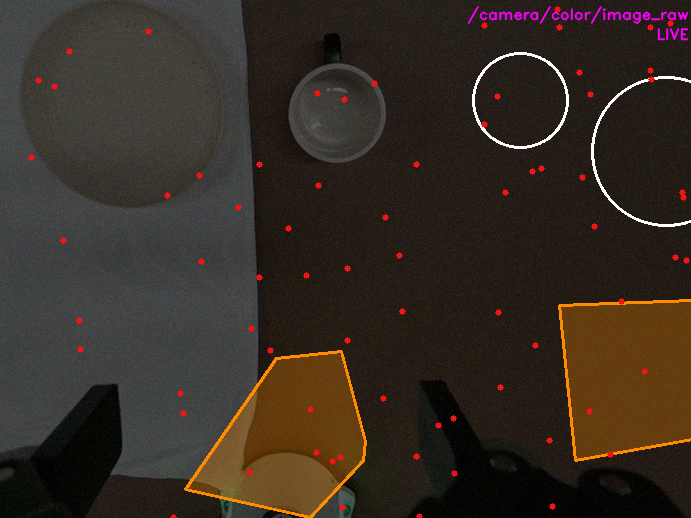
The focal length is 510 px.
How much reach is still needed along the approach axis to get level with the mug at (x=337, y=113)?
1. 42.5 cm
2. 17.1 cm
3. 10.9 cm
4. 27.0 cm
1
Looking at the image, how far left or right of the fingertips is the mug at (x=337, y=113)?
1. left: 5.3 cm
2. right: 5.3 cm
2
